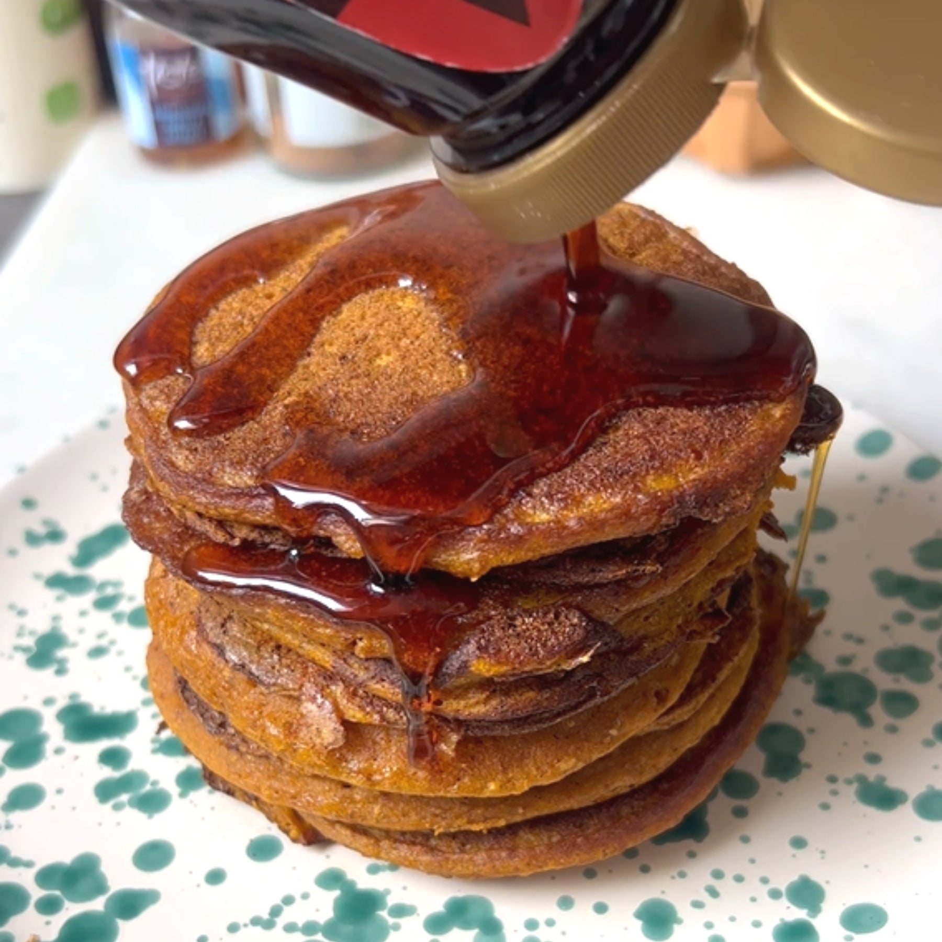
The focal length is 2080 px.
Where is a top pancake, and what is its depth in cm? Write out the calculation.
Location: (432, 365)
Opposite edges: (130, 416), (794, 426)
Size in pixels = sqrt((794 - 130)^2 + (426 - 416)^2) = 664 px
True size ≈ 10.0 cm
Depth = focal length * true size / size in pixels = 2080 * 10.0 / 664 = 31.3 cm
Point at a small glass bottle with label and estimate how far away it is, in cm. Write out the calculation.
Location: (318, 130)
Opposite edges: (249, 100), (395, 160)
Size in pixels = sqrt((395 - 249)^2 + (160 - 100)^2) = 158 px
True size ≈ 4.4 cm
Depth = focal length * true size / size in pixels = 2080 * 4.4 / 158 = 57.9 cm
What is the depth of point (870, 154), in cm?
25.4
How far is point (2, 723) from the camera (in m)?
0.371
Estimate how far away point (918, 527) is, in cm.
39.9
